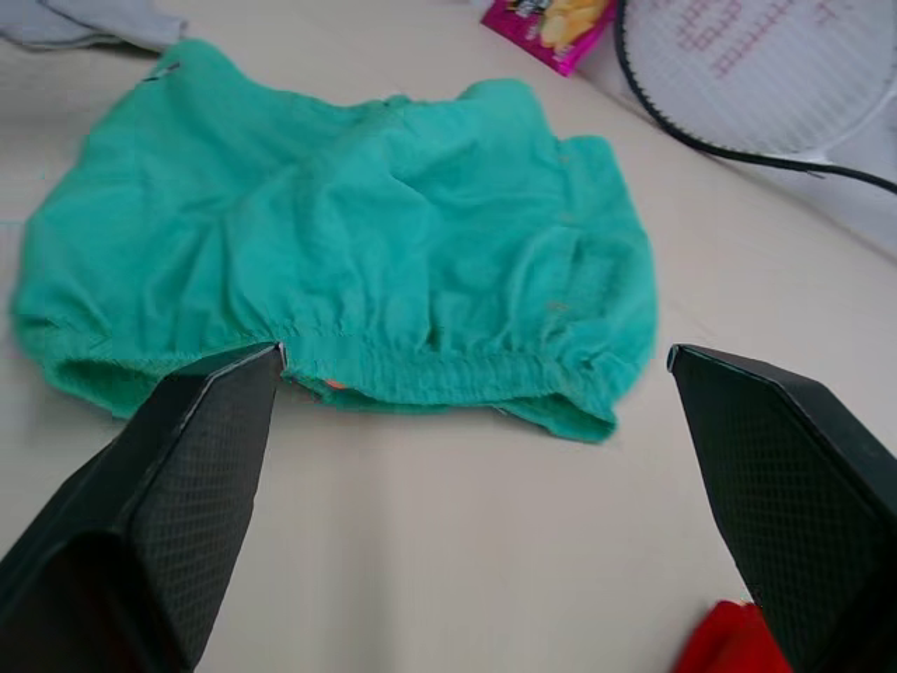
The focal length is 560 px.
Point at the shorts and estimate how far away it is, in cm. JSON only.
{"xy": [352, 253], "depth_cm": 23.5}
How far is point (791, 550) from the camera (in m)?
0.067
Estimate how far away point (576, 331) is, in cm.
25.9
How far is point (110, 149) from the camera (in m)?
0.263
